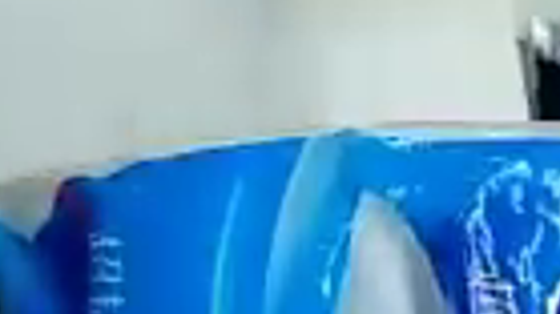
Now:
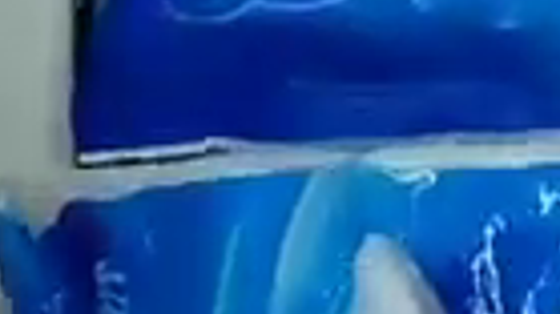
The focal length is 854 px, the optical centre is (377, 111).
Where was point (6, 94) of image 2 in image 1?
out of view
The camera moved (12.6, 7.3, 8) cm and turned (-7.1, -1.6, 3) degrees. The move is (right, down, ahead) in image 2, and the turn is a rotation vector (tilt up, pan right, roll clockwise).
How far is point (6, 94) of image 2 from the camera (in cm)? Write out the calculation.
Same point in image 1: out of view, so can't triangulate
Depth ≈ 15.5 cm
